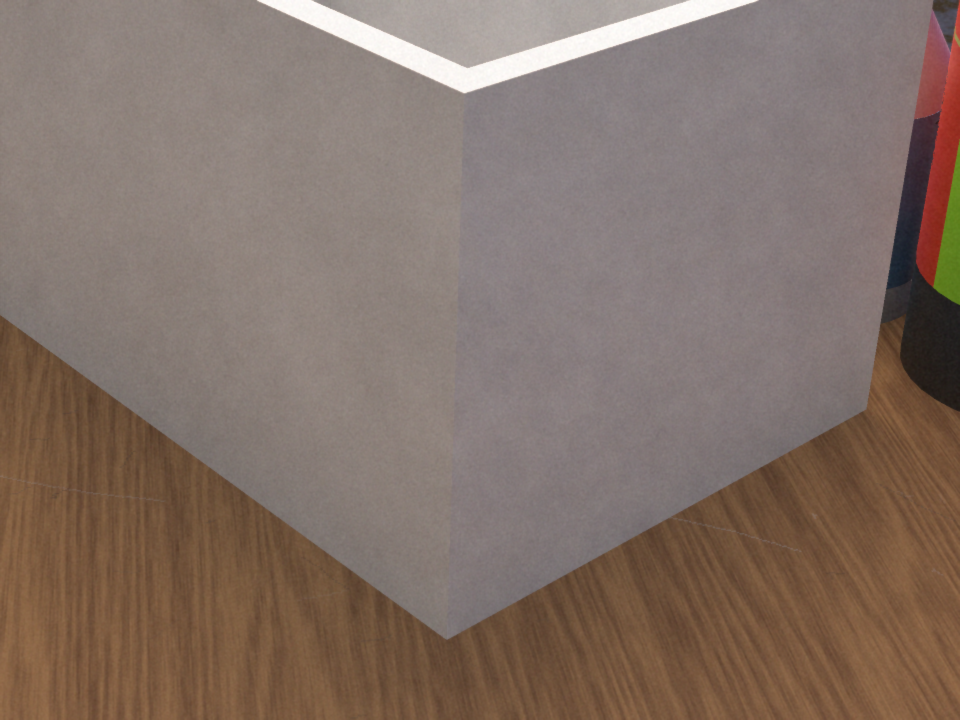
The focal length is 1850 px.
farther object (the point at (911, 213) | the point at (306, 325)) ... point at (911, 213)
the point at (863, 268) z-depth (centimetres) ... 61.9
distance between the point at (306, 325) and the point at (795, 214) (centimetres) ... 15.7
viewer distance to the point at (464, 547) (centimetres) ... 52.8
